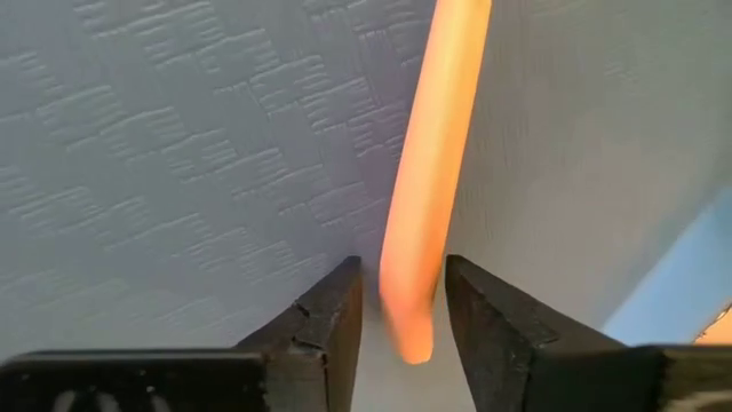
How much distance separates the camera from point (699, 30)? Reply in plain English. The camera is 11.5 cm from point (699, 30).
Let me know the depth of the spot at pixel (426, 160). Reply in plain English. Approximately 9.0 cm.
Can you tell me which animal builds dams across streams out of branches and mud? The beaver
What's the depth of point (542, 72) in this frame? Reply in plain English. Depth: 10.4 cm.
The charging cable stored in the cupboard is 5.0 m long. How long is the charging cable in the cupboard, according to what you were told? 5.0 m
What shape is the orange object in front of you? It is long and narrow, with a tapered lower end.
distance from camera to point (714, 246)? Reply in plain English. Point (714, 246) sits about 15.0 cm away.
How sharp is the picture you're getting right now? Soft and slightly blurry
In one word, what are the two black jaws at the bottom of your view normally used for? Gripping
